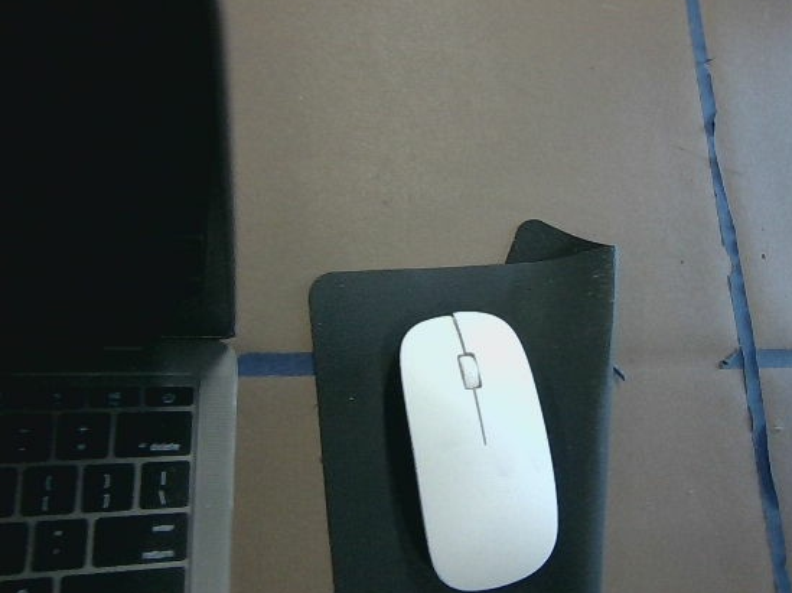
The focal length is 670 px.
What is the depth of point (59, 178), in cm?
15.3
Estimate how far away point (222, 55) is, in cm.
11.7
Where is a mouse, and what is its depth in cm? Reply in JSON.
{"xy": [476, 420], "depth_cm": 28.2}
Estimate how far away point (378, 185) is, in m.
0.323
